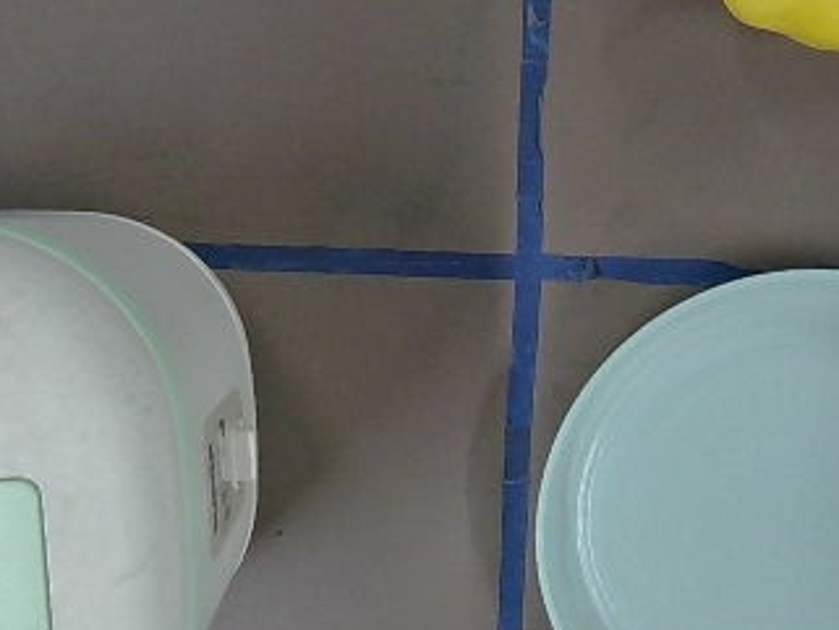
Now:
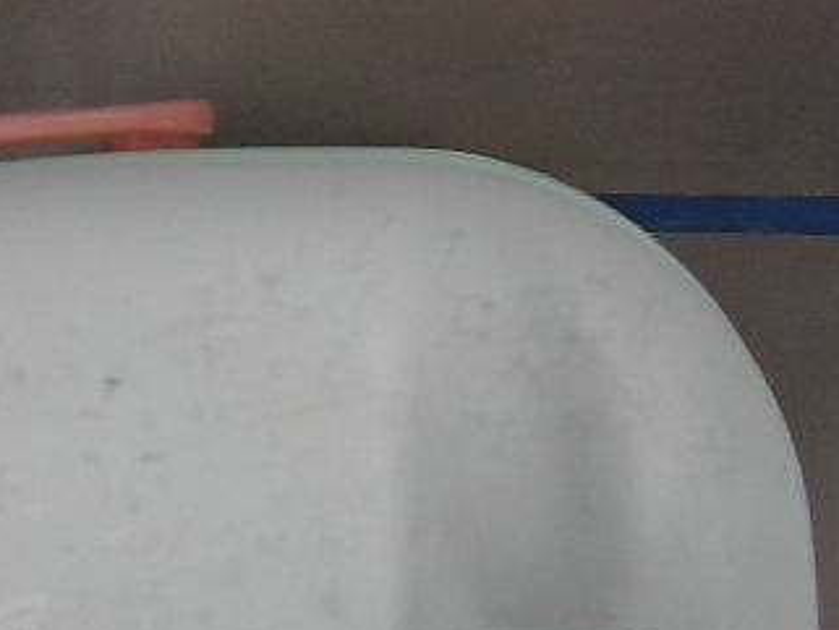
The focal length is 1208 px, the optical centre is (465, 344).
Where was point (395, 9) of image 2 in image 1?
[90, 113]
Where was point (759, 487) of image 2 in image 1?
[108, 403]
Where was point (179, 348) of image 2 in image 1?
out of view
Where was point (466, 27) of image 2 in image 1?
[138, 127]
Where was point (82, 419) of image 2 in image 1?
out of view
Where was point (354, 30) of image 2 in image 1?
[61, 127]
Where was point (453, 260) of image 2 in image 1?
out of view
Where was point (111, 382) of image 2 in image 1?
out of view
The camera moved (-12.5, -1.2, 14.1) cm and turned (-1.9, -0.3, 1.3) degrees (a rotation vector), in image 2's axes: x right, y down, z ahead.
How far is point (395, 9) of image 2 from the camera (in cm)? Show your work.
In image 1: (90, 113)
Lens distortion: small
Corrected for the turn = (90, 113) rotated by (1.9, 0.3, -1.3) degrees = (89, 80)
Disparity in x = 89 − 395 = -306 px
Pixels from centre = 89 − 465 = -376 px
Depth = (focal length × move right − pixels from centre × move ahead) / disparity = (1208 × (-12.5) − (-376) × 14.1) / (-306) = (-15100 − (-5301.6)) / (-306) = -9798.4 / (-306) = 32.0 cm
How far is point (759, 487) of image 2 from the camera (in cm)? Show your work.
In image 1: (108, 403)
Lens distortion: small
Corrected for the turn = (108, 403) rotated by (1.9, 0.3, -1.3) degrees = (116, 371)
Disparity in x = 116 − 759 = -643 px
Pixels from centre = 116 − 465 = -349 px
Depth = (focal length × move right − pixels from centre × move ahead) / disparity = (1208 × (-12.5) − (-349) × 14.1) / (-643) = (-15100 − (-4920.9)) / (-643) = -10179.1 / (-643) = 15.8 cm
